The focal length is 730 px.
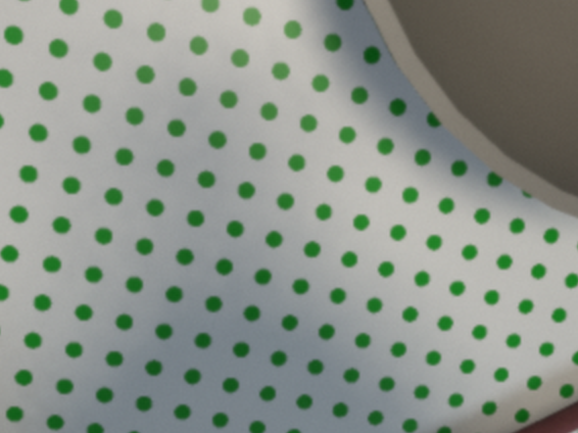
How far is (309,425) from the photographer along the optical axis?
0.530 feet

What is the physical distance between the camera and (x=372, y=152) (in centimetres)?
15.0

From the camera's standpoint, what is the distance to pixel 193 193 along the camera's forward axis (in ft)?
0.49

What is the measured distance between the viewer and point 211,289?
15.3 cm

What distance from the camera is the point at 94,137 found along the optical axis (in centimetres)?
14.5

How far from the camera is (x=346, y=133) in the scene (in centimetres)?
14.9
